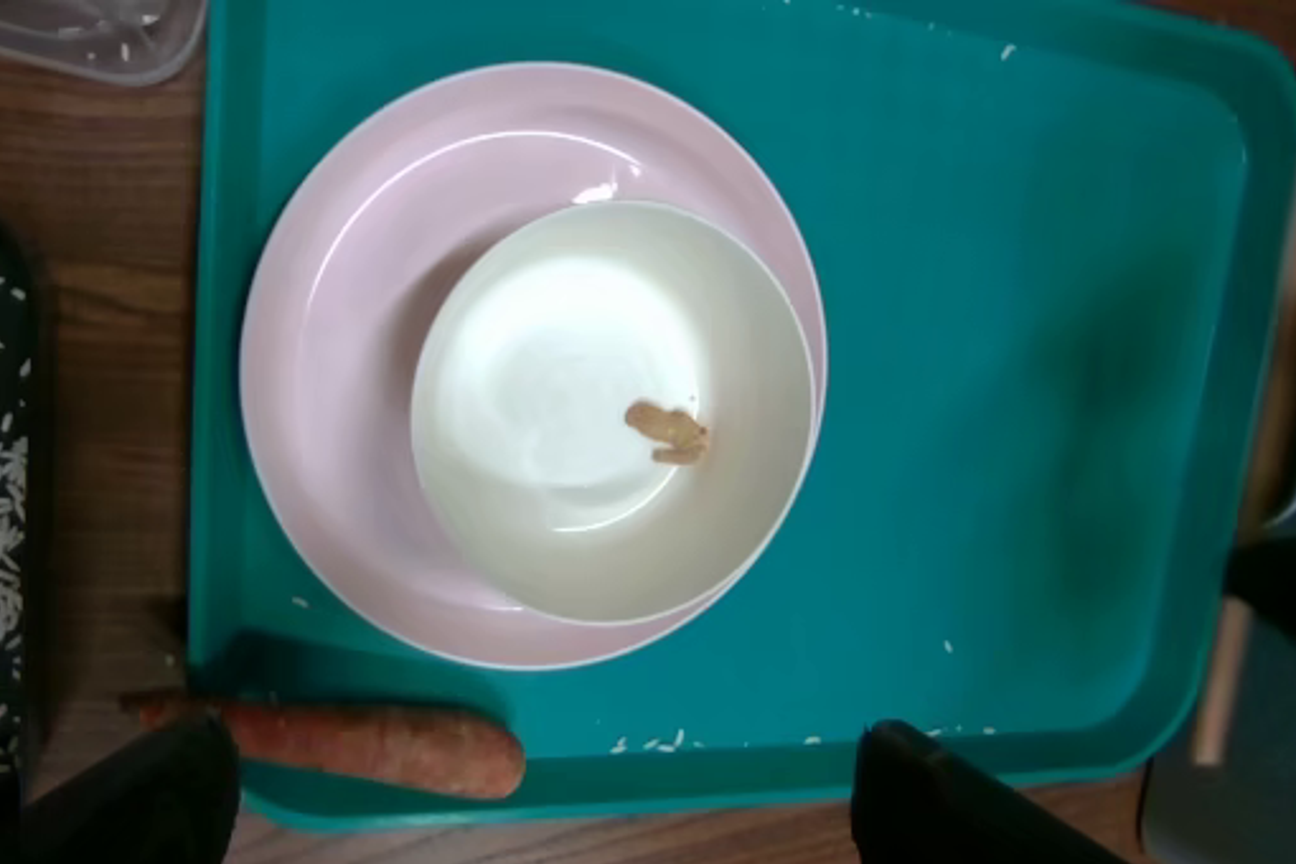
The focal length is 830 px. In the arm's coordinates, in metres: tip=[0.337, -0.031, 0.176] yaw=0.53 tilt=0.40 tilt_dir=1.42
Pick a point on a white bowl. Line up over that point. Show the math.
White bowl: pixel (616, 308)
Where the gripper would land: (402, 485)
Gap right in the image ≈ 0.069 m
Gap up in the image ≈ 0.056 m
Image right, in the arm's axes = (cos(yaw), sin(yaw)) = (cos(0.53), sin(0.53)) = (0.863, 0.506)
Image up, in the arm's axes = (-sin(yaw), cos(yaw)) = (-0.506, 0.863)
Move = gap right × image right + gap up × image up = 0.069 × (0.863, 0.506) + 0.056 × (-0.506, 0.863) = (0.031, 0.083) m
Goal = tip + move = (0.337, -0.031) + (0.031, 0.083) = (0.368, 0.052) m
Distance to move = √(0.031² + 0.083²) = 0.089 m
Lined up already (within 0.02 m)? 0.089 ≥ 0.02, so no
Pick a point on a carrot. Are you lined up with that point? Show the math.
Carrot: pixel (435, 750)
Where the gripper would land: (402, 485)
Gap right in the image ≈ 0.008 m
Gap up in the image ≈ -0.082 m
Image right, in the arm's axes = (cos(yaw), sin(yaw)) = (cos(0.53), sin(0.53)) = (0.863, 0.506)
Image up, in the arm's axes = (-sin(yaw), cos(yaw)) = (-0.506, 0.863)
Move = gap right × image right + gap up × image up = 0.008 × (0.863, 0.506) + (-0.082) × (-0.506, 0.863) = (0.048, -0.067) m
Goal = tip + move = (0.337, -0.031) + (0.048, -0.067) = (0.385, -0.098) m
Distance to move = √(0.048² + (-0.067)²) = 0.082 m
Lined up (within 0.02 m)? 0.082 ≥ 0.02, so no
